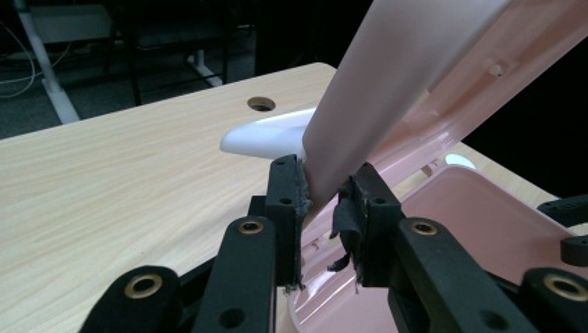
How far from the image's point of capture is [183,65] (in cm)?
187.9

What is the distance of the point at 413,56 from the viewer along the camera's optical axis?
0.230 feet

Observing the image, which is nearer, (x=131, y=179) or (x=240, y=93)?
(x=131, y=179)

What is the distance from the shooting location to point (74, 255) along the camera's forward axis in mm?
280

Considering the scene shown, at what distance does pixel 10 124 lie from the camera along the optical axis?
127.1 centimetres

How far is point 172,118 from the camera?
45.8 cm

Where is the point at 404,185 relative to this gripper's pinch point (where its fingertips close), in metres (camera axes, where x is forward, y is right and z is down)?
(0.322, 0.149, 0.025)

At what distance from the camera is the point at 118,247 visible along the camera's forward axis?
29.3 centimetres

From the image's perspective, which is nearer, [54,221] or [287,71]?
[54,221]

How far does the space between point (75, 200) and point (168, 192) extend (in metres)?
0.094

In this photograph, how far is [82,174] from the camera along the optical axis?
1.153 feet

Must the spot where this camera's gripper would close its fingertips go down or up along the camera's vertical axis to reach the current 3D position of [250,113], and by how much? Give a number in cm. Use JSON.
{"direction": "up", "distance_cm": 9.1}

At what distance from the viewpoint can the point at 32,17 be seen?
1208 millimetres

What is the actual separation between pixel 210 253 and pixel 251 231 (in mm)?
258

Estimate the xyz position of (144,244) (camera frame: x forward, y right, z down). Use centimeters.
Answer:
(30.0, -14.9, 7.8)

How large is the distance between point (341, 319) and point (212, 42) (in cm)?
126.1

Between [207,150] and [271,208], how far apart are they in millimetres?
362

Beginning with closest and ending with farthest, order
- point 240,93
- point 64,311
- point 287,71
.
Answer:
1. point 64,311
2. point 240,93
3. point 287,71

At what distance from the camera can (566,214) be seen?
239 mm

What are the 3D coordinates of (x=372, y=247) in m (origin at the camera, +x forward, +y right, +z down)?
(0.079, 0.020, 0.021)

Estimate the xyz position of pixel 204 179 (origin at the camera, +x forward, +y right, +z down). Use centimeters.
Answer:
(37.7, -11.2, 1.6)

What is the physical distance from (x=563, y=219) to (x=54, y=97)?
180.4 cm

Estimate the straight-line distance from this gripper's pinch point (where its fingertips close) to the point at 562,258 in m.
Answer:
0.231

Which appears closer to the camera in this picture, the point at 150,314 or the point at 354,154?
the point at 150,314

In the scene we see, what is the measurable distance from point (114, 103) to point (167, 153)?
1.342 metres

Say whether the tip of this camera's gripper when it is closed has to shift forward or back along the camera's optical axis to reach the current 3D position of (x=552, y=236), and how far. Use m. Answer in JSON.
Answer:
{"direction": "forward", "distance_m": 0.123}

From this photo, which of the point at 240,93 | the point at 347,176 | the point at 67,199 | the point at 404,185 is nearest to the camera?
the point at 347,176
